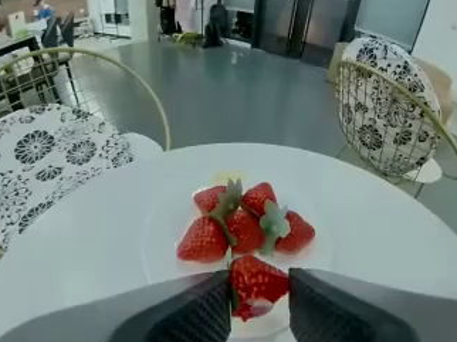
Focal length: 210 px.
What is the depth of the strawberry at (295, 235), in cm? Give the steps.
Actual size ≈ 3.0 cm
Edge pixels: (289, 253), (303, 217)
Size in the image = sqrt((303 - 289)^2 + (253 - 217)^2) = 39 px
Distance from the camera = focal length * actual size / size in the image = 210 * 3.0 / 39 = 16.2 cm
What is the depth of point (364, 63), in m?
0.48
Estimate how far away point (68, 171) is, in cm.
41.3
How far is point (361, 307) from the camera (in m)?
0.06
